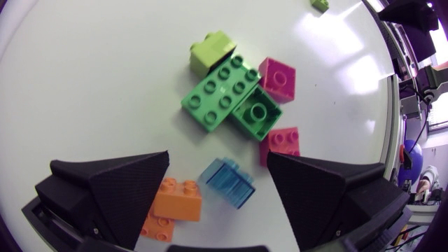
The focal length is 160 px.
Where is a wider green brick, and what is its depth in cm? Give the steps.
Position in the image: (217, 94)
Opposite edges: (207, 76), (236, 105)
Apparent span = sqrt((236 - 207)^2 + (105 - 76)^2) = 41 px
Real span: about 3.1 cm
Distance from the camera = focal length * real span / apparent span = 160 * 3.1 / 41 = 12.1 cm
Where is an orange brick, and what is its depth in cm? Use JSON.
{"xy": [178, 200], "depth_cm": 9.4}
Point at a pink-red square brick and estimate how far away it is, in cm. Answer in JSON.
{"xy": [277, 81], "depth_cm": 13.2}
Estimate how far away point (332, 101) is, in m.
0.164
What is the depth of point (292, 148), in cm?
12.2
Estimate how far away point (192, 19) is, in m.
0.147
